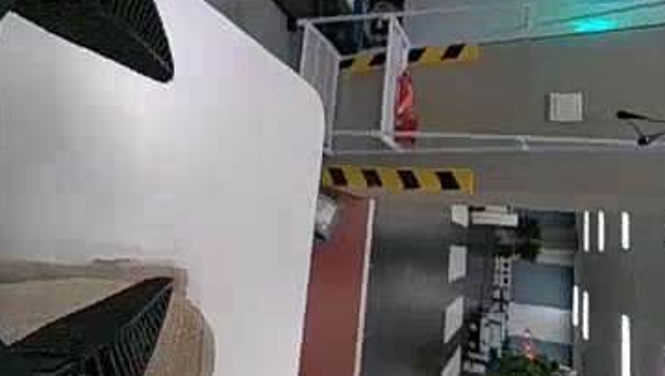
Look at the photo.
Pixel [360, 6] lies at roughly 2.24 m from the camera.
Pixel [475, 308] and pixel [643, 106] differ in depth, and the closer of them is pixel [643, 106].
The estimated depth of pixel [186, 165] from the camera is 0.27 m.
Looking through the camera, pixel [597, 113] is about 1.64 m away.
A straight line from pixel [360, 6] to pixel [410, 158] would be 0.96 m long.
The distance from the camera to pixel [410, 158] is 1.94 m.
